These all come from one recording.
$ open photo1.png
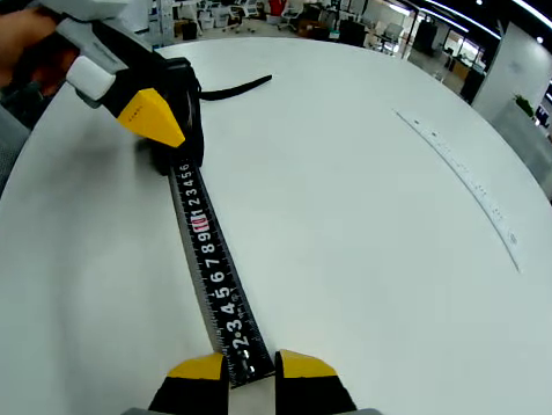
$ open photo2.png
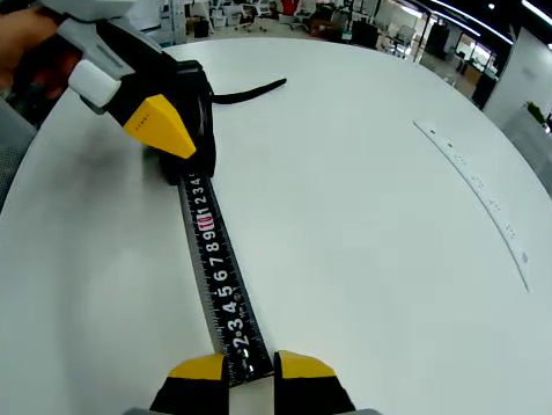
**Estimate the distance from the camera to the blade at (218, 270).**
130 mm.

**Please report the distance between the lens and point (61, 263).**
127 mm.

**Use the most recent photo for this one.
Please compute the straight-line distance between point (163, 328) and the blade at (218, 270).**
49 mm.

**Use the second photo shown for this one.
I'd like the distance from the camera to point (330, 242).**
169 mm.

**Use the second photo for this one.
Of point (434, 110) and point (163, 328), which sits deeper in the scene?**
Point (434, 110).

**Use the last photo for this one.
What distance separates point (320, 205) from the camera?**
189 mm.

